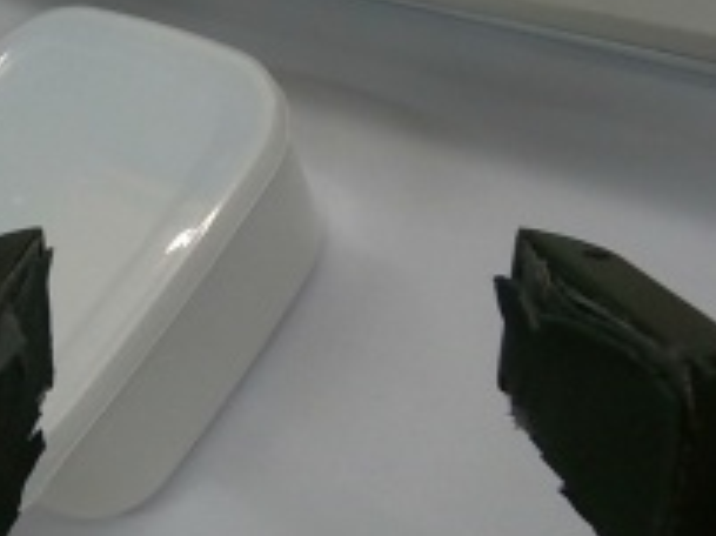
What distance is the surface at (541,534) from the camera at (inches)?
7.3in.
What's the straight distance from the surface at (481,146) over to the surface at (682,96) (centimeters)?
5.5cm.
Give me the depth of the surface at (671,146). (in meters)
0.226m.
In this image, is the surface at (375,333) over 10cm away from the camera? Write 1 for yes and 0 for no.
1
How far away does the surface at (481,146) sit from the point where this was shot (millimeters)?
240mm.
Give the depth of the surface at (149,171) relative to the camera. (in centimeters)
17.7cm.
